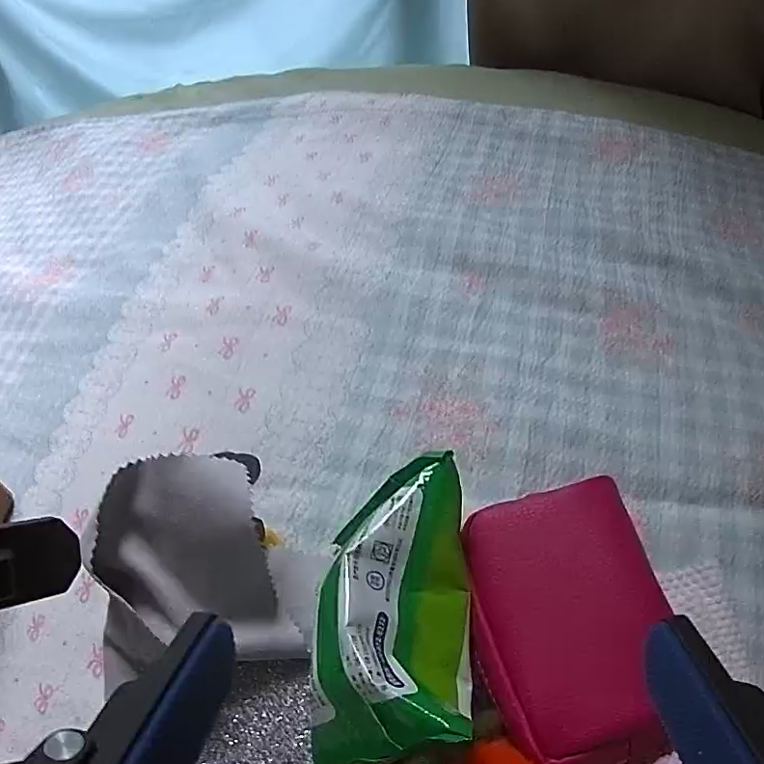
What's the grasp width for the green wipes pack at <388, 652>? Answer in a sentence.
The breadth of the green wipes pack at <388, 652> is about 4.9 centimetres.
